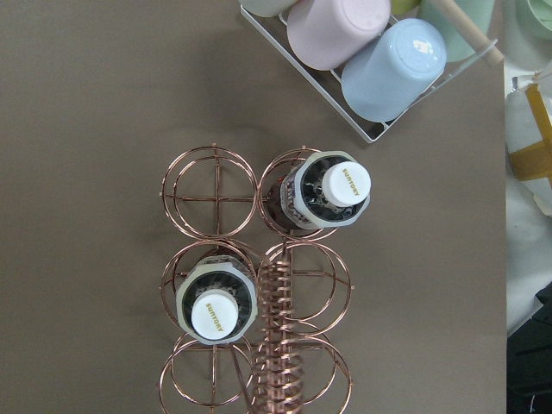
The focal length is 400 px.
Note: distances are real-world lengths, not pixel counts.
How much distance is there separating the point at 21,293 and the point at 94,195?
13.2cm

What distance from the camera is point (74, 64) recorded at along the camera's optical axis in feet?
1.479

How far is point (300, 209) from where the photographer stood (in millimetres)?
324

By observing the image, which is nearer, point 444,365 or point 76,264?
point 76,264

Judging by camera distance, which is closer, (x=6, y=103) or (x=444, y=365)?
(x=6, y=103)

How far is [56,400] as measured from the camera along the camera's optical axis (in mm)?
435

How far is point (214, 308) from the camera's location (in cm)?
24.7

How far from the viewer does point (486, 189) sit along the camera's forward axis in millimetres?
488

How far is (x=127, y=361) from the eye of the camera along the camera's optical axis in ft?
1.455

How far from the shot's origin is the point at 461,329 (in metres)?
0.479

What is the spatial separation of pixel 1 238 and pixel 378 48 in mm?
430

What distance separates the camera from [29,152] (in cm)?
44.2

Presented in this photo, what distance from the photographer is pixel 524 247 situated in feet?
1.883

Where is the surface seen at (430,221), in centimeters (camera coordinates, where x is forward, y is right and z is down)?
(48.1, 18.5, 1.4)

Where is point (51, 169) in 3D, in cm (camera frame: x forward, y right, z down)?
(44.4, -24.9, -4.4)

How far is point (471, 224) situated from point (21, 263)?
1.697 feet

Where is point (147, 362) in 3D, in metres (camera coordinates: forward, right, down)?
(0.445, -0.144, 0.170)

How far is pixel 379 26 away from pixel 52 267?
0.408m

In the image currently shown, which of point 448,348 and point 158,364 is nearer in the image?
point 158,364

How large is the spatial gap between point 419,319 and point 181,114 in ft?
1.206

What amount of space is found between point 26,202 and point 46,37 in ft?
0.611
